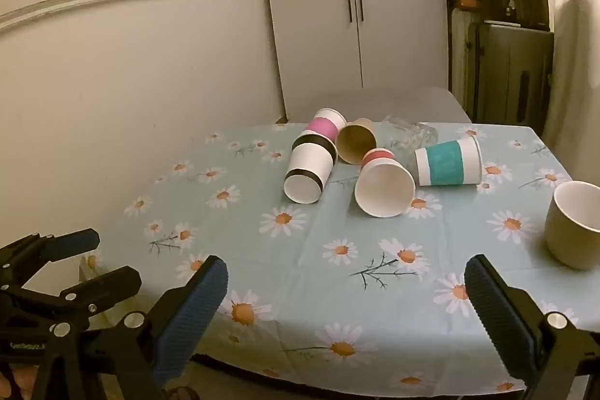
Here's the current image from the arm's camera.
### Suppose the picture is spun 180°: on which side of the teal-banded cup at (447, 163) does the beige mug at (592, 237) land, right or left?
left

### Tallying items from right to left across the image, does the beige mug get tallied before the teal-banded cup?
yes

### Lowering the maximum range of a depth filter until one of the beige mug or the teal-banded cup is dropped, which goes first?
the teal-banded cup

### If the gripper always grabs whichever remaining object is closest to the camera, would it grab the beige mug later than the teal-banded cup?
no

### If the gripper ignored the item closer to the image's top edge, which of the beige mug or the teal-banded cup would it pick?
the beige mug

